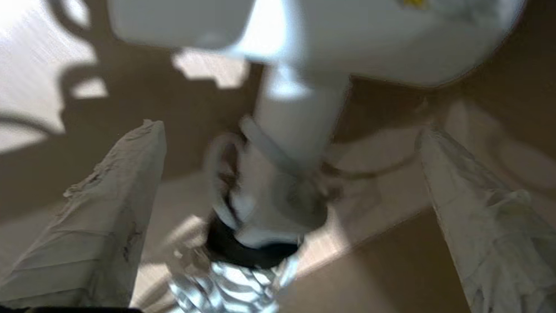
> In this picture, how far from the camera is the spot at [27, 200] (mm)?
186 millimeters
> If I'm looking through this camera, how far away is the spot at [66, 176] (mm)?
188 millimeters
> Distance between the spot at [27, 200] and the spot at [59, 174] please
[mm]
23 millimeters
> How far off is the spot at [142, 114] from the spot at [66, 176] (mm)?
53 millimeters
> For my depth test, please say which of the spot at [202, 203] and the spot at [59, 174] is the farther object.
the spot at [202, 203]
> Where along the depth axis is the spot at [142, 114], counting from the camera (mm)?
189 millimeters
> How far from the camera would you say the spot at [172, 253] is (mm)?
230 millimeters
> i need the depth for the spot at [13, 172]
[mm]
178 millimeters
